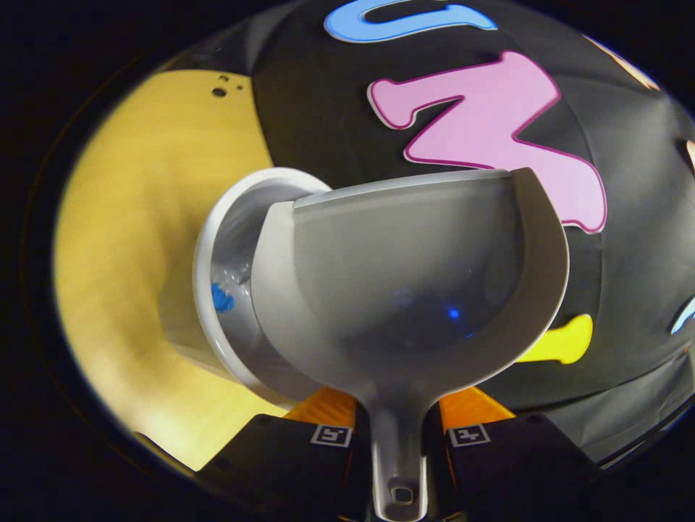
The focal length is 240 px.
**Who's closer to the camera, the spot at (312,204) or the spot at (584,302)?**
The spot at (312,204)

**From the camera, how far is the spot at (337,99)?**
34.1 cm

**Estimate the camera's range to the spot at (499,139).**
23.6 cm

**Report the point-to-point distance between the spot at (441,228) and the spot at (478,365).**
10.0 cm

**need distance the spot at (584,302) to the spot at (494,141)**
39.1 cm

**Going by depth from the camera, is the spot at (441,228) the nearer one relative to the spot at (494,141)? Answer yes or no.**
Yes

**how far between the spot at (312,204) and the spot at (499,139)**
28.4 cm

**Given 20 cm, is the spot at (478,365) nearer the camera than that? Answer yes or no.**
Yes

